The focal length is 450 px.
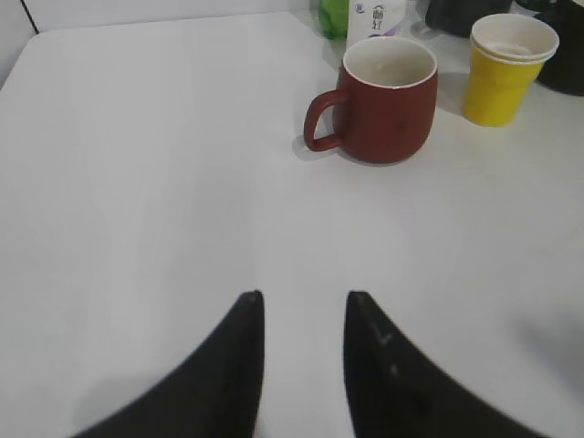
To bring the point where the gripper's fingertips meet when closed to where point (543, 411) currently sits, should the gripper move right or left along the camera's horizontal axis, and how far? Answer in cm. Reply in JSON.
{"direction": "right", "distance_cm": 14.2}

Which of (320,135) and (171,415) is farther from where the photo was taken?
(320,135)

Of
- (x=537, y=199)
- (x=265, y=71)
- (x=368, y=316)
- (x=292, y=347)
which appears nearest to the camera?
(x=368, y=316)

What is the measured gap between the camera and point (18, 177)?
0.40 m

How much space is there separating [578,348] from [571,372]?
0.02 m

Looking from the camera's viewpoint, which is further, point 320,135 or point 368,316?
point 320,135

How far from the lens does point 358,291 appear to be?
314 mm

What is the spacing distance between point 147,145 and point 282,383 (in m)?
0.26

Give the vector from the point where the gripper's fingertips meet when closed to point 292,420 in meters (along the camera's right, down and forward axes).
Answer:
(-0.003, 0.090, 0.143)

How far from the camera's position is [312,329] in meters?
0.30

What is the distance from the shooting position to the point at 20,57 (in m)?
0.54

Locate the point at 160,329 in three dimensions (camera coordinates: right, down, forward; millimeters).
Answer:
(-88, 84, 303)

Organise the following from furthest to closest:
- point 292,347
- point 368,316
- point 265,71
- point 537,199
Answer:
point 265,71 → point 537,199 → point 292,347 → point 368,316

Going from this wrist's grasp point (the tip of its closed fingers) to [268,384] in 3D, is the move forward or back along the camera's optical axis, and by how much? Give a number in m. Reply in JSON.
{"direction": "forward", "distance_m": 0.156}

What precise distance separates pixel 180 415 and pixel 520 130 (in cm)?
43.3

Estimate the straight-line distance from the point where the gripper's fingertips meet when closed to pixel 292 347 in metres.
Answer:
0.18

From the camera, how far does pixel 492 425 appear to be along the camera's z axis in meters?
0.06

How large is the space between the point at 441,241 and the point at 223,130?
0.23 meters

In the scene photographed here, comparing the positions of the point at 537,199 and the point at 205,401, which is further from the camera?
the point at 537,199

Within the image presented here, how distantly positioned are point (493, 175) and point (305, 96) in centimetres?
20.0

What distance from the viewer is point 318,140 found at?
400 millimetres

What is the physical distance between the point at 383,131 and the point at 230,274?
16.8 centimetres

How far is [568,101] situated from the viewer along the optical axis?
445 mm

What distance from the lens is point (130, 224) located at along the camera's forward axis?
36.4cm

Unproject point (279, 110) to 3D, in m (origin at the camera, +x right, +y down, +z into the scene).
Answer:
(-0.013, -0.095, 0.455)

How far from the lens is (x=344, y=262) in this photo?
1.091 feet

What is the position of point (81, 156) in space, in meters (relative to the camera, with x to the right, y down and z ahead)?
(-0.195, -0.044, 0.419)
